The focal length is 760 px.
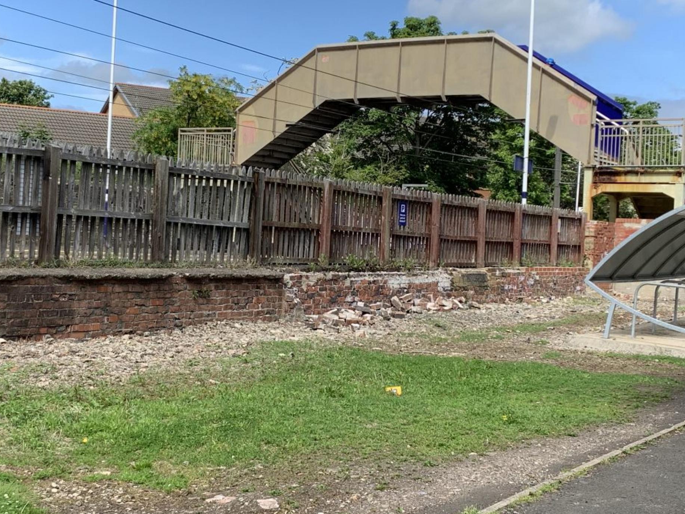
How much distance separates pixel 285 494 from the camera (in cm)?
463

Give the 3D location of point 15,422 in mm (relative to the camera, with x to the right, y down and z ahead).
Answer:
(-2458, 1248, 5731)

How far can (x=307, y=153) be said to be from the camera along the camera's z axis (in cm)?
3405

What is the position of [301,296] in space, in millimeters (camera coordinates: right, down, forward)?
(-651, 628, 12082)

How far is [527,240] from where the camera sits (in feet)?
60.8

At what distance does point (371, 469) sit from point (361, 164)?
28.2 metres

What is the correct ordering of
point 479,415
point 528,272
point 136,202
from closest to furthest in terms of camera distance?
point 479,415 < point 136,202 < point 528,272

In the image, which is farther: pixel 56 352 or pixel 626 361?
pixel 626 361

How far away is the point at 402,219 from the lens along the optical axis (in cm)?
1464

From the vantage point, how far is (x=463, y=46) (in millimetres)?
20552

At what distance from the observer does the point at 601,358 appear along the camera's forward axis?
34.6ft

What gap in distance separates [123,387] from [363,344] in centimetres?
435

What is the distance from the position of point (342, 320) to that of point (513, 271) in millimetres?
6575

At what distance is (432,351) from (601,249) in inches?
477

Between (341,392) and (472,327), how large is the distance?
6.31 metres

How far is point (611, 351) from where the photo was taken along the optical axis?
11.1m

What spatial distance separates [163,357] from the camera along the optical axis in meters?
8.44

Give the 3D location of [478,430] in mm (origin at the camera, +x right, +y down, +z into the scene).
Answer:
(1106, 1408, 6199)

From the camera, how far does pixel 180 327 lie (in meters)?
10.2

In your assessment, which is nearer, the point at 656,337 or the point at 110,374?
the point at 110,374

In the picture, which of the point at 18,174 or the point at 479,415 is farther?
the point at 18,174

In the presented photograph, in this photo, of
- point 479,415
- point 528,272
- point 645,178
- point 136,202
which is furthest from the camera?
point 645,178

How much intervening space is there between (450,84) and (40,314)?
1473 cm
